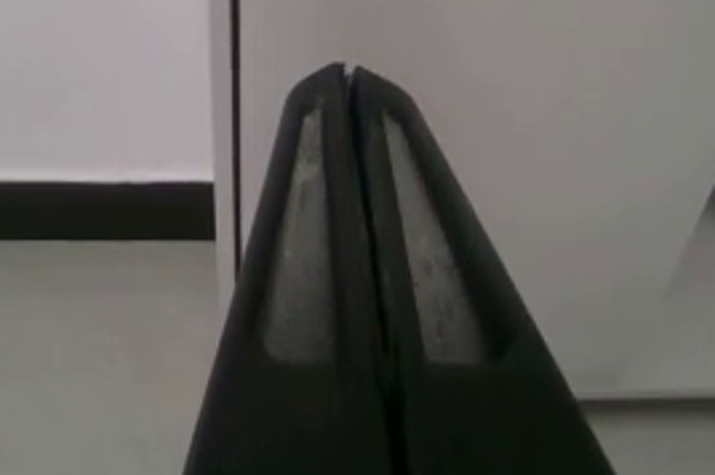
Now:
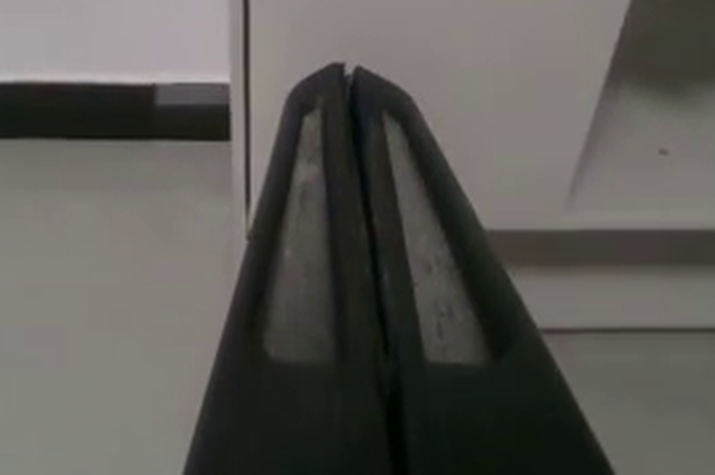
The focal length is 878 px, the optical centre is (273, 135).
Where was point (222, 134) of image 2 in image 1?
[207, 233]
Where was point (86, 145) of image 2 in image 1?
[54, 251]
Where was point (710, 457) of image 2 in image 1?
out of view
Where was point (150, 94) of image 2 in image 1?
[125, 193]
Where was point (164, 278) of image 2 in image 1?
[141, 426]
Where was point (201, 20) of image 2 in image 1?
[185, 114]
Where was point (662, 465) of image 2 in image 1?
out of view
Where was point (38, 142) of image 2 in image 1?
out of view
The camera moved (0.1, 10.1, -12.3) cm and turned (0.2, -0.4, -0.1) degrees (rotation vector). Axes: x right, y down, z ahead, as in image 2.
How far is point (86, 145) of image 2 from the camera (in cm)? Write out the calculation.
In image 1: (54, 251)
Lens distortion: small
Corrected for the turn = (54, 251) rotated by (-0.2, 0.4, 0.1) degrees = (60, 254)
Shift in y = 254 − 145 = 109 px
Pixels from centre = 254 − 135 = 119 px
Depth = (focal length × move down − pixels from centre × move ahead) ÷ shift = (878 × 10.1 − 119 × (-12.3)) ÷ 109 = (8867.8 − (-1463.7)) ÷ 109 = 10331.5 ÷ 109 = 94.8 cm
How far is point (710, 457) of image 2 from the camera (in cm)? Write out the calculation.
In image 1: out of view, so can't triangulate
Depth ≈ 70.4 cm
